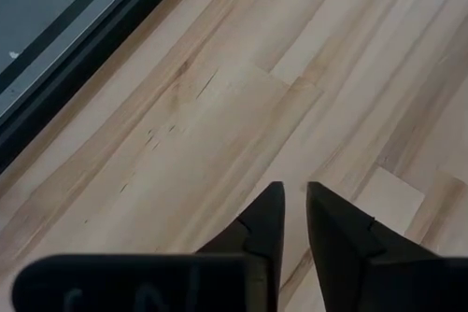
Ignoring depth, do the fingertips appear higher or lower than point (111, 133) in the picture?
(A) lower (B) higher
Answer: (A)
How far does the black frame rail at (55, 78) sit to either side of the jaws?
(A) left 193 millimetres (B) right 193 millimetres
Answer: (A)
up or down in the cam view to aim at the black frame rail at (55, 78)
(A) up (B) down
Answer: (A)
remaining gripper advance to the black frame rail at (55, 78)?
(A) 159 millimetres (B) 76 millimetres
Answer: (A)
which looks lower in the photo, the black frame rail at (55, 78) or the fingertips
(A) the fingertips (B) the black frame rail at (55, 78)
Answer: (A)
